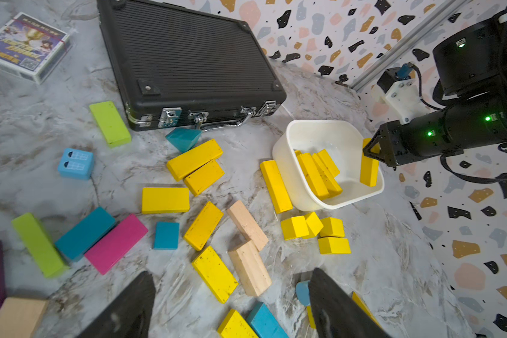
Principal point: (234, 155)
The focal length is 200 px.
(1) Find x, y, z, in m, such that the yellow bar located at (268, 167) is at the fingertip point plus (x, y, z) along the camera axes x right, y up, z backward.
Solution: [0.067, 0.046, -0.275]
